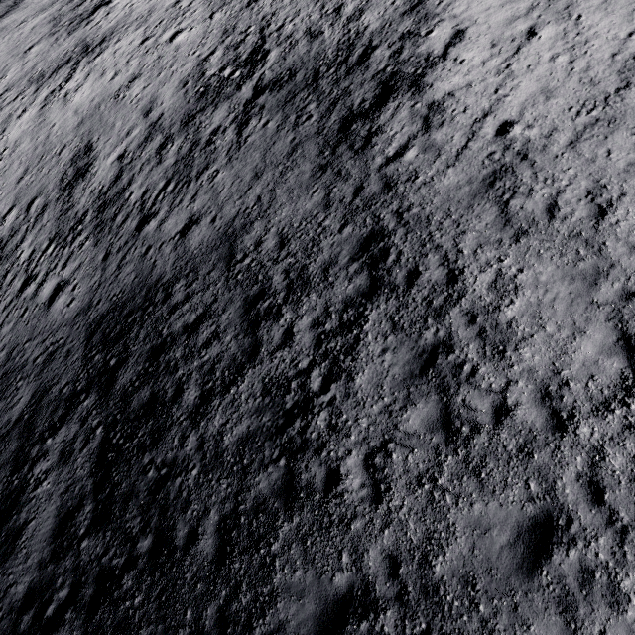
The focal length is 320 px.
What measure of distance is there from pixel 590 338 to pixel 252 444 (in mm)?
8598

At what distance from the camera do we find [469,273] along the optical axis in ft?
28.4

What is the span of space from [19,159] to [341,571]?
30765 millimetres

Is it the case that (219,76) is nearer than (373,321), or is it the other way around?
(373,321)

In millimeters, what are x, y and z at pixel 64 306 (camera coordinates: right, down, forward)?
(-11824, -534, 14867)

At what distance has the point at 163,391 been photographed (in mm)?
10664

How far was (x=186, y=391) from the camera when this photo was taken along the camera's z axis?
406 inches

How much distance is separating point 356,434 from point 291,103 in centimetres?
1479

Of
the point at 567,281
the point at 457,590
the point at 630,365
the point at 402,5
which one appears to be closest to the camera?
the point at 457,590

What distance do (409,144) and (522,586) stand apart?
12491mm

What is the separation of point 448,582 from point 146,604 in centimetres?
744

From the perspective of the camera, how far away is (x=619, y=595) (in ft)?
17.5

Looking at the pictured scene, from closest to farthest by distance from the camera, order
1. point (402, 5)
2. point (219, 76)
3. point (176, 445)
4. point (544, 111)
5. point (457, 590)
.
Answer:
1. point (457, 590)
2. point (176, 445)
3. point (544, 111)
4. point (402, 5)
5. point (219, 76)

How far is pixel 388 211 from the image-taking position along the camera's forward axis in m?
10.4

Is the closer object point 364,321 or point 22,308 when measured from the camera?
point 364,321

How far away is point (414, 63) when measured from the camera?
13438mm

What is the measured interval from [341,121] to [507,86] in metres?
6.06

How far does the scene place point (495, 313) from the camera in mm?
7977

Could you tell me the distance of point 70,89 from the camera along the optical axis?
23469mm

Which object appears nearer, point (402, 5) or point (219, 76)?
point (402, 5)

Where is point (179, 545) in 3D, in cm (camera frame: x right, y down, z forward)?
(-363, 597, 832)

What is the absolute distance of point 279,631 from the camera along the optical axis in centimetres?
670

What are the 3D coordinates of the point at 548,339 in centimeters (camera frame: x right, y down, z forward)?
(535, 52, 736)
